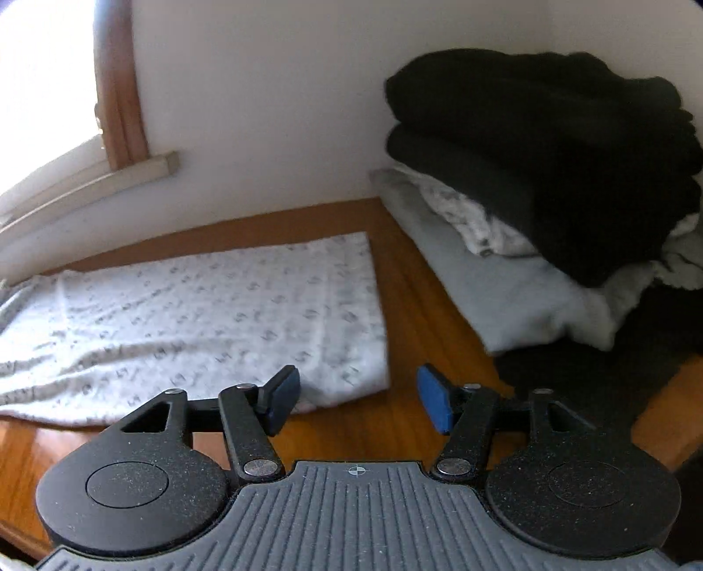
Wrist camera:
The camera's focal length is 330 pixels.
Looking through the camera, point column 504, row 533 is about 4 centimetres away.
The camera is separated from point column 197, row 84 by 29 centimetres.
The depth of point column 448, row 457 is 6 centimetres.
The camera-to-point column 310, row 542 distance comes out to 4 centimetres.
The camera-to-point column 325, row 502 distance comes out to 5 centimetres.
